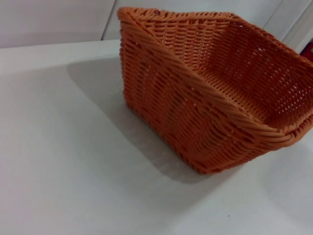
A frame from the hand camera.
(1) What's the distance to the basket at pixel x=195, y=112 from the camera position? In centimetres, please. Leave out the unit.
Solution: 24.6
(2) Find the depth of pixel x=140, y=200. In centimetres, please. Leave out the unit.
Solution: 24.0
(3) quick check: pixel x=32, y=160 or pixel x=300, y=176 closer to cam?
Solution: pixel x=32, y=160
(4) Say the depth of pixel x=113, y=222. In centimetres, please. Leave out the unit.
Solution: 21.5
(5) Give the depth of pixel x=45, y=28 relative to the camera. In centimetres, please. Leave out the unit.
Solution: 34.3
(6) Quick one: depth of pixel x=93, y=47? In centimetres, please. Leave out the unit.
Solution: 39.8
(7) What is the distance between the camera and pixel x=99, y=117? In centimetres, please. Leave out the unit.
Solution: 29.6
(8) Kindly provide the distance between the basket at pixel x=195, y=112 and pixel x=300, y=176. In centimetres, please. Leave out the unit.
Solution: 20.5
